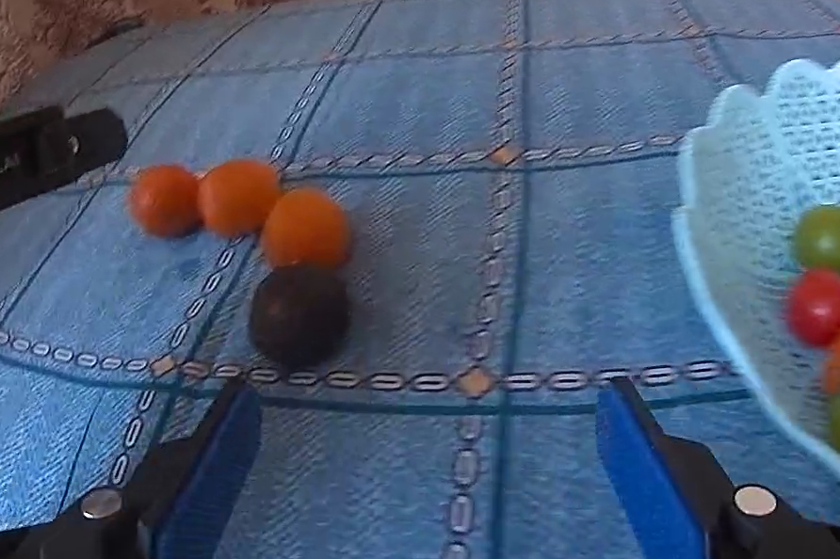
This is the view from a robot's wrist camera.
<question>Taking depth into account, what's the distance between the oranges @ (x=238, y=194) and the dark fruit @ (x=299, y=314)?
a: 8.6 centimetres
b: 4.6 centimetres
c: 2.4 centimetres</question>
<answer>a</answer>
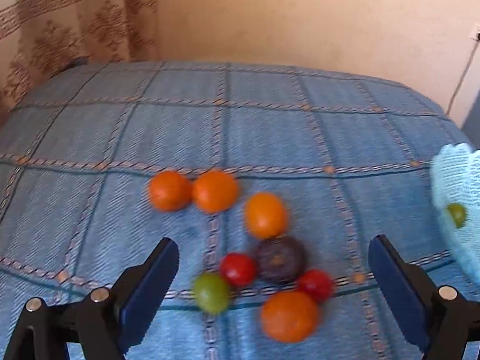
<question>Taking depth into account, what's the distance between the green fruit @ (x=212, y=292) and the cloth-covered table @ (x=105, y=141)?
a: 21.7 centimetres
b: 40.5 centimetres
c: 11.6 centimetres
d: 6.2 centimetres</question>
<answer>a</answer>
